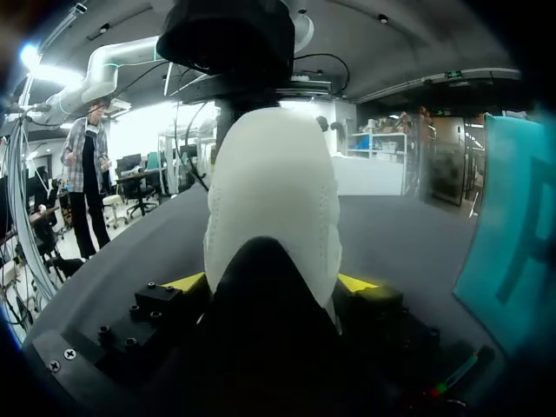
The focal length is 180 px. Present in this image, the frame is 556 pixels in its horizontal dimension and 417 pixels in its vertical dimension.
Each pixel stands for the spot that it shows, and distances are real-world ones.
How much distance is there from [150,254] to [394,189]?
1.962 feet

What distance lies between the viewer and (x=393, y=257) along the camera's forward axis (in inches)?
6.58

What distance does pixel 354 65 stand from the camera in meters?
2.834

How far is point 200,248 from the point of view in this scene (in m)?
0.198

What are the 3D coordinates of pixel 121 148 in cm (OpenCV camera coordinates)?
(-387.8, -161.3, 333.1)

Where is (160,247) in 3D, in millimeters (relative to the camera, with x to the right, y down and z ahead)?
(-140, 46, 197)

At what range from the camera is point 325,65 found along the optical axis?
3.199 meters

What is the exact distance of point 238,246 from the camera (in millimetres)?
80

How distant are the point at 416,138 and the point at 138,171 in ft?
13.947

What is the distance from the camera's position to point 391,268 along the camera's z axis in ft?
0.493

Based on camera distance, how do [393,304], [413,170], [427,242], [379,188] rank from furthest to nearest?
1. [413,170]
2. [379,188]
3. [427,242]
4. [393,304]

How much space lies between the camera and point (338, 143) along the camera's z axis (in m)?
4.527

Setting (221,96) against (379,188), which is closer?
(221,96)

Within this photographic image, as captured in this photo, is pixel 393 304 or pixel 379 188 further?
pixel 379 188

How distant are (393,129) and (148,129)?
5536mm

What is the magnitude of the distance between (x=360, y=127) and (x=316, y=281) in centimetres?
540.0

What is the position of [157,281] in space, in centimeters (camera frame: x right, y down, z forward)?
(-10.4, 6.5, 13.5)

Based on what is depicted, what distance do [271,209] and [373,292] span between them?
0.069 m

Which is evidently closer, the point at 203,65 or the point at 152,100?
the point at 203,65

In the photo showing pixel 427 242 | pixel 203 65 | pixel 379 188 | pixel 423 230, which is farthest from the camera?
pixel 379 188

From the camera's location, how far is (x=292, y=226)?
77mm

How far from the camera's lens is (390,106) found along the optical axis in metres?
3.331

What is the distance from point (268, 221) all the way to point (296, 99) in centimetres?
10.0
